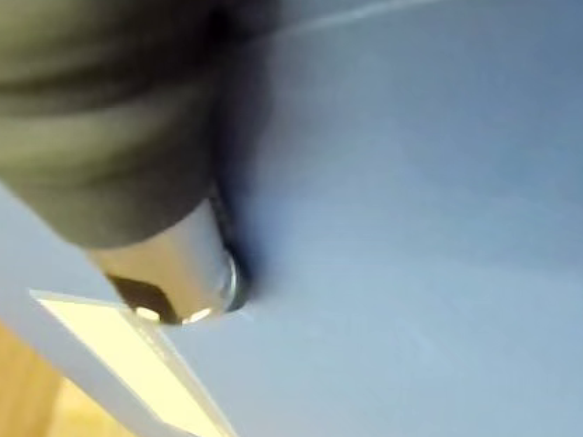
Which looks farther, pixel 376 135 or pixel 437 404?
pixel 437 404

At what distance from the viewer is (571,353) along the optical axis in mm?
66

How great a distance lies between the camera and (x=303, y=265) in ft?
0.261

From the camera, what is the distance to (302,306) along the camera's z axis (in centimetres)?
8.8

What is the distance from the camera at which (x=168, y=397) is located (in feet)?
0.506

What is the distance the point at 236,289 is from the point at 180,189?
0.099 feet

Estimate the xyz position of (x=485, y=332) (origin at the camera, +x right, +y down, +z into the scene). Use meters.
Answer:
(0.031, 0.018, 0.070)

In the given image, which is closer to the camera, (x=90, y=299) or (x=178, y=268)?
(x=178, y=268)

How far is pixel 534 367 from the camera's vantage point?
0.071 metres

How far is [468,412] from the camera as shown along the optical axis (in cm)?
8.7

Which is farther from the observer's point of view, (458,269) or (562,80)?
(458,269)

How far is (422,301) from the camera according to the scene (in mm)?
72

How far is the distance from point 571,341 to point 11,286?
0.513 feet

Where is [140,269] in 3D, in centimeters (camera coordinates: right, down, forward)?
(-2.6, 0.9, 7.3)

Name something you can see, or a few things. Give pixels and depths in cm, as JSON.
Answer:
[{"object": "flat blue folder", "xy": [482, 188], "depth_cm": 5.3}]

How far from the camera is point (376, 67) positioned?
4.8 cm

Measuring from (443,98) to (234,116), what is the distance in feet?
0.097

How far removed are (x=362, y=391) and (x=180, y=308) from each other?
0.154 feet
